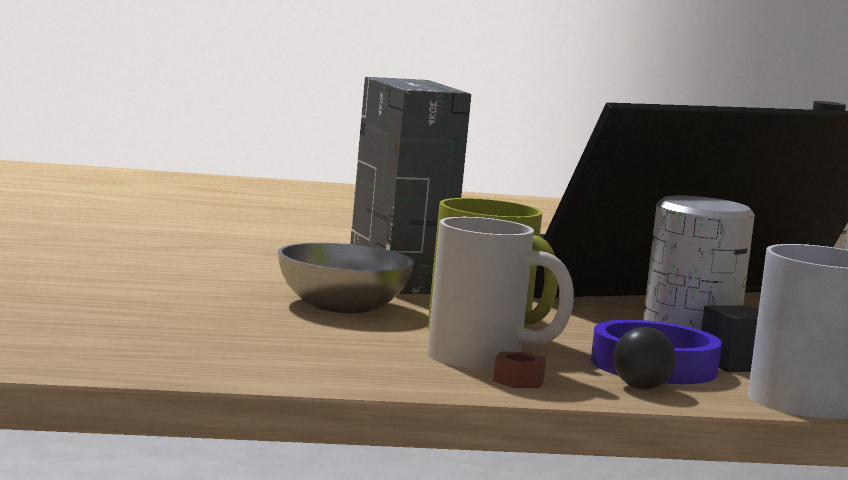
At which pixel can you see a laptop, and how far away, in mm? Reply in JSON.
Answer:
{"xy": [700, 161], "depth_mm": 1540}

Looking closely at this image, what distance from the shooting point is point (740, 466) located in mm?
3642

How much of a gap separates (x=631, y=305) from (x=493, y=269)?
1.000 feet

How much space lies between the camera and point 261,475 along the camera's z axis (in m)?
3.309

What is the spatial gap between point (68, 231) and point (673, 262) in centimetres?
55.9

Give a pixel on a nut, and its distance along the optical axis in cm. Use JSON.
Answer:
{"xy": [519, 369], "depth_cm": 127.4}

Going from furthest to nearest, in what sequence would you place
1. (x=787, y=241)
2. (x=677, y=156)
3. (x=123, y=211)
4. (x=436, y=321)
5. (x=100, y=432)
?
(x=123, y=211), (x=787, y=241), (x=677, y=156), (x=436, y=321), (x=100, y=432)

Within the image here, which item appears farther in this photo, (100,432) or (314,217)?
(314,217)

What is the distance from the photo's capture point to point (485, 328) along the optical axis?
1.312 m

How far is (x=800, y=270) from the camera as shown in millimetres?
1262

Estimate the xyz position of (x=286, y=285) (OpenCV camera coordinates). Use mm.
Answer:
(-111, 37, 1531)

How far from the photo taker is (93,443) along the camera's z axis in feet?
11.156

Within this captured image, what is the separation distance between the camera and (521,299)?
1.325 m

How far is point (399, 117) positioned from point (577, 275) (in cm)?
20.5

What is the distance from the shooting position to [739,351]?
4.522ft

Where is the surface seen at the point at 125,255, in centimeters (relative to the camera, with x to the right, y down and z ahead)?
(-25.0, 1.3, 158.8)

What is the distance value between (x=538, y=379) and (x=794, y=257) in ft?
0.677

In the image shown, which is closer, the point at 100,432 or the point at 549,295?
the point at 100,432

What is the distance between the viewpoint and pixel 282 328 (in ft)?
4.535
